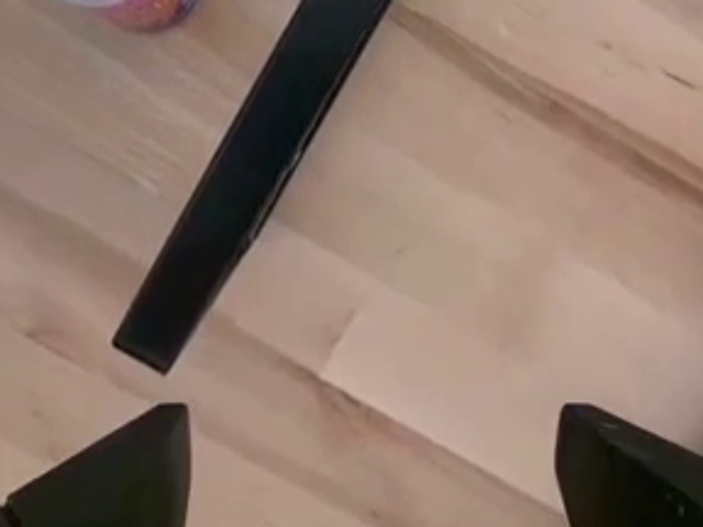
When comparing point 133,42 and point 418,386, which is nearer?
point 133,42

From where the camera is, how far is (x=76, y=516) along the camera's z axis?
6.9 centimetres

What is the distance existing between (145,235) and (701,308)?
8.86 inches

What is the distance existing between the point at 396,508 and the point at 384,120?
0.161 metres

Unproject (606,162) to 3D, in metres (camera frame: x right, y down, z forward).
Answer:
(0.098, -0.039, 0.313)

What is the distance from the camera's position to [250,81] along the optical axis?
301 millimetres

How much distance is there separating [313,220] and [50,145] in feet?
0.351

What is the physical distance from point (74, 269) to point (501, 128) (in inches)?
6.99

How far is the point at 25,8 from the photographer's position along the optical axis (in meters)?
0.296

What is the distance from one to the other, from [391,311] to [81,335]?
0.127 metres

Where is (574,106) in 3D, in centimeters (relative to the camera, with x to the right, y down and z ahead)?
(8.5, -6.0, 30.9)

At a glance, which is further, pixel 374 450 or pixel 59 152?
pixel 374 450

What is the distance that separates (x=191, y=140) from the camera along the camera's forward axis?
1.000 ft

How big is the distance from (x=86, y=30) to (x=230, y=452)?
0.581ft

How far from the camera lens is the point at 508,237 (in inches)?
12.46

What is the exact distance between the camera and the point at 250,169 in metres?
0.130

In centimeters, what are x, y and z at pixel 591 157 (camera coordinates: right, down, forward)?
(9.3, -4.1, 31.3)

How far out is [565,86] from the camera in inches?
12.13

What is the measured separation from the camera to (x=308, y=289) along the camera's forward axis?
317 mm

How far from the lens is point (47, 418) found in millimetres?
322
